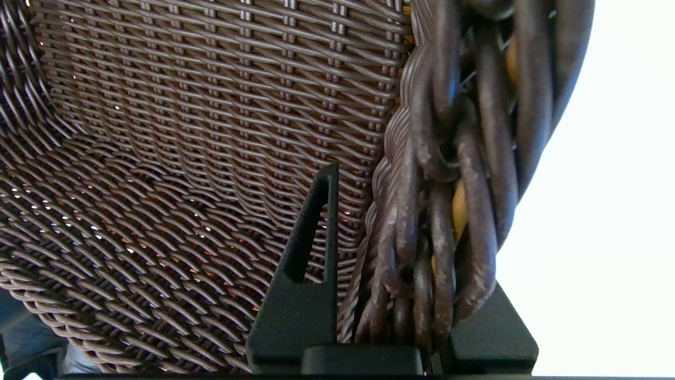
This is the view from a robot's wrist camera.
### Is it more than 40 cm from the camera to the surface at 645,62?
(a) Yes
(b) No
b

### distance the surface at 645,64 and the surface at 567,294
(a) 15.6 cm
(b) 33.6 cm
a

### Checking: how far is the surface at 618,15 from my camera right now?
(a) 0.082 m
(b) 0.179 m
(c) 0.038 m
b

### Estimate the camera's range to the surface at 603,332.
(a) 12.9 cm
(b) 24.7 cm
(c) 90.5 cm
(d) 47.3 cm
b

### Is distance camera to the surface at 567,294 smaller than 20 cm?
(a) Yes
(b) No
b

